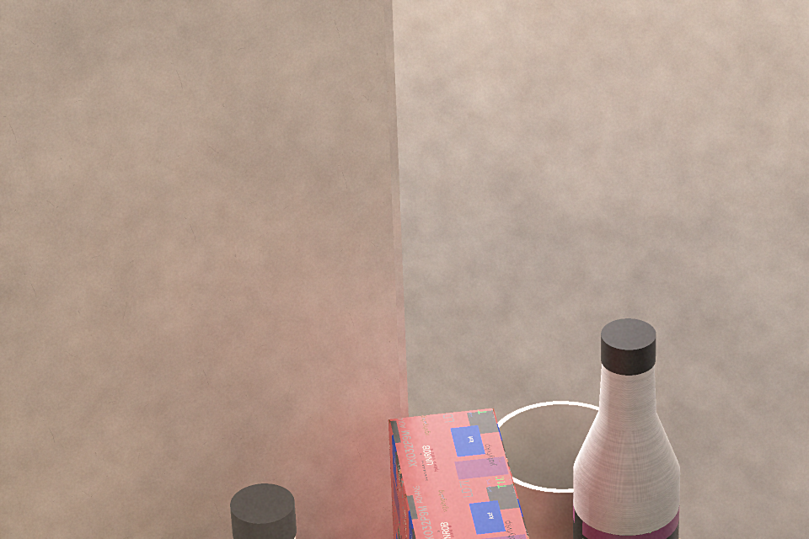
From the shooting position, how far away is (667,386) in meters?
2.070

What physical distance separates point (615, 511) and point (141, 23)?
40.0 cm

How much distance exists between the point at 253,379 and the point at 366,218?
0.351 feet

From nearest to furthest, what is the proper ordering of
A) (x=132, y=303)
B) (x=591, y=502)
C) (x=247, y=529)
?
1. (x=247, y=529)
2. (x=132, y=303)
3. (x=591, y=502)

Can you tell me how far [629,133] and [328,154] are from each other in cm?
52.5

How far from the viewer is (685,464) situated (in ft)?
6.900

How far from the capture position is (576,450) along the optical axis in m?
1.726

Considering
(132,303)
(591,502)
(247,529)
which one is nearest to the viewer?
(247,529)

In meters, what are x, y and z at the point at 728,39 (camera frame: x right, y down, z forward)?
(0.217, -0.155, 1.894)

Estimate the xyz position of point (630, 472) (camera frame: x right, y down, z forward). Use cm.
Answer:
(12.5, 11.2, 155.6)

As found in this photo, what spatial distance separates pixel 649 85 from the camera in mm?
1938

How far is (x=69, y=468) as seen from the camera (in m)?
1.486

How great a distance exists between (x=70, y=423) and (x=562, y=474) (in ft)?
1.258

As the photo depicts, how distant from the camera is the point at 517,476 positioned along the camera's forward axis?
1728 millimetres

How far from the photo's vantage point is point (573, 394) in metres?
2.110

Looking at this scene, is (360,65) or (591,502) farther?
(591,502)

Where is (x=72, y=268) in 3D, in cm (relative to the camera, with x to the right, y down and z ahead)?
(-16.8, -0.1, 142.5)

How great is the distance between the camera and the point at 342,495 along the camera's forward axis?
5.262 ft

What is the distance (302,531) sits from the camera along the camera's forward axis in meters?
1.600

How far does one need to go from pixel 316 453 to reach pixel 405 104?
50.6cm

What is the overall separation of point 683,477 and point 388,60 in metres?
0.720

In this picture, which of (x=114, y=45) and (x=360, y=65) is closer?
(x=114, y=45)
